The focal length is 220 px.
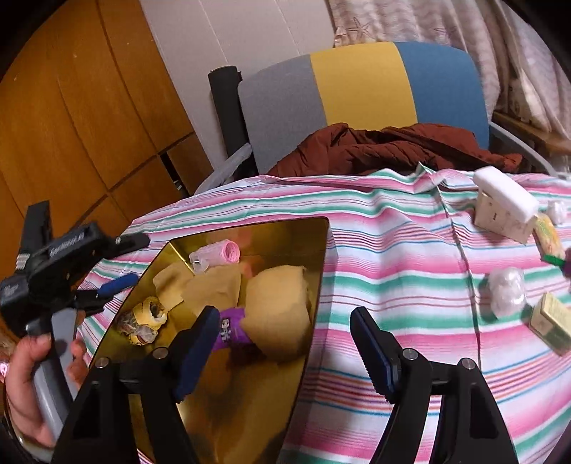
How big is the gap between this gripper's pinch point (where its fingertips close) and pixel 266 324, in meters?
0.042

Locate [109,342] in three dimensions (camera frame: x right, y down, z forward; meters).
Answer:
(-0.241, 0.128, 0.209)

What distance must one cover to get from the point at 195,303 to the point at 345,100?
863mm

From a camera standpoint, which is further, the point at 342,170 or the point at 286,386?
the point at 342,170

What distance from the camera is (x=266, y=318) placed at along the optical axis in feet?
0.540

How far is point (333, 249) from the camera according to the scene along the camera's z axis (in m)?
0.230

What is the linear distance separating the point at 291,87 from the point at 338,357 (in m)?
0.957

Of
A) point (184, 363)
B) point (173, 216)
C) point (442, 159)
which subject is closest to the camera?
point (184, 363)

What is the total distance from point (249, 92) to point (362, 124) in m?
0.531

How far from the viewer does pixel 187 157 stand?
3.825 feet

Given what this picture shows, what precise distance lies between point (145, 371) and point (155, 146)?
4.042 ft

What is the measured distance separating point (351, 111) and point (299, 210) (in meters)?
0.643

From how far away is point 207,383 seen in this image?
18.5 centimetres

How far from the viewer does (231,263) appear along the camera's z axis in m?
0.276

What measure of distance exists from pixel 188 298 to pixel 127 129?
1053 millimetres

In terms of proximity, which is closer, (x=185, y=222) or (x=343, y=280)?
(x=343, y=280)

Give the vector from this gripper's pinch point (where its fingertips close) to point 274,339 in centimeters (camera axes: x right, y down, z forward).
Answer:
(-0.9, 3.5, 3.6)

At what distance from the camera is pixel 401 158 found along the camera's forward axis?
41.1cm

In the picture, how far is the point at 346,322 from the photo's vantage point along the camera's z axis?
0.193 metres

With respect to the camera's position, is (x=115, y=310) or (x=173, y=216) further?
(x=173, y=216)

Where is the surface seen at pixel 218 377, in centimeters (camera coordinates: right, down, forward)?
(-6.7, 12.9, 18.8)

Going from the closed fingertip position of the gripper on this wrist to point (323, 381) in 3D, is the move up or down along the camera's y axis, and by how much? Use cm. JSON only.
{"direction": "down", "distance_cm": 7.3}

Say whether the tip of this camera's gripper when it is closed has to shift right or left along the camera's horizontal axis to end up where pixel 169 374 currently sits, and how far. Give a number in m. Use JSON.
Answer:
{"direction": "left", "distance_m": 0.045}

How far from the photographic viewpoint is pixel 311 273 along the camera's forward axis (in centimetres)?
25.0

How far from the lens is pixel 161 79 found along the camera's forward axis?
87.2cm

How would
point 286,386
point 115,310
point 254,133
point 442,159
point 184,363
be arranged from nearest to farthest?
point 184,363 → point 286,386 → point 115,310 → point 442,159 → point 254,133

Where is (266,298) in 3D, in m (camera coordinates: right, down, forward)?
(-0.015, 0.041, 0.183)
